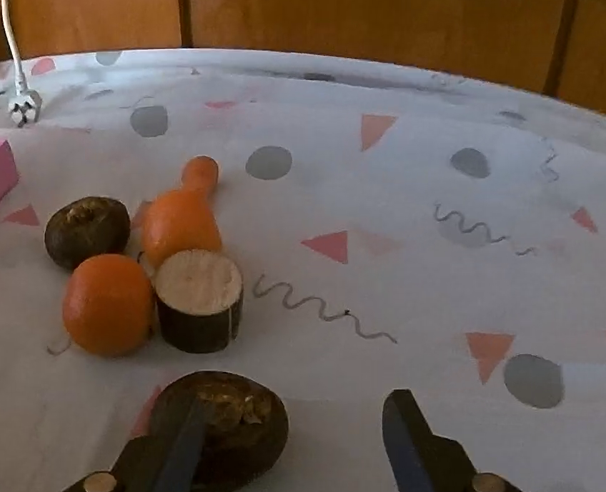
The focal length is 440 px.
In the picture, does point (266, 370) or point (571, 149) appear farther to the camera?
point (571, 149)

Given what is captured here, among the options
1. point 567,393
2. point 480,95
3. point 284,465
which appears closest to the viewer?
point 284,465

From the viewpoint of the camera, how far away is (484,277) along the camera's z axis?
0.211 metres

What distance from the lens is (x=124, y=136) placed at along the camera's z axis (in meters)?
0.301

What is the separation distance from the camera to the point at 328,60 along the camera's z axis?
1.338ft

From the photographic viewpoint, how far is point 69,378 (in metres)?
0.150

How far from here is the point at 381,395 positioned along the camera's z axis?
6.14 inches

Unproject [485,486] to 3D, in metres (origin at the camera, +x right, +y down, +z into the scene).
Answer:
(0.036, 0.045, 0.070)

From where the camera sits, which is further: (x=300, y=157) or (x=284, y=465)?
(x=300, y=157)

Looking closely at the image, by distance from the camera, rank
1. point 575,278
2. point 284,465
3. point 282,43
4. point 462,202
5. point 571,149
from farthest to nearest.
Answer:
point 282,43 > point 571,149 > point 462,202 > point 575,278 > point 284,465

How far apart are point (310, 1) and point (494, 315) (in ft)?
1.142

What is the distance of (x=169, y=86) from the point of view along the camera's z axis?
0.382 m

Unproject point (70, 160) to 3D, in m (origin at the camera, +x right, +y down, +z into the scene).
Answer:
(-0.163, -0.063, 0.275)

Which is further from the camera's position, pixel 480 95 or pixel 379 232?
pixel 480 95

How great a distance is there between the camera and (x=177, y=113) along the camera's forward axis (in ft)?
0.985

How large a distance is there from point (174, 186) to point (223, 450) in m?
0.185

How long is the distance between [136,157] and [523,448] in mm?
280

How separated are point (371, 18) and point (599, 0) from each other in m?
0.247

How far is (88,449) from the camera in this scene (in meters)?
0.127

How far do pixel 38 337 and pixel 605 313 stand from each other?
10.98 inches

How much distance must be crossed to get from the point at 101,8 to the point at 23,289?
37.6 cm

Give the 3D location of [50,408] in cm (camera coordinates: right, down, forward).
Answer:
(-9.5, 6.0, 13.7)

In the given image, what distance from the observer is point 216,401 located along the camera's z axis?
0.120 meters
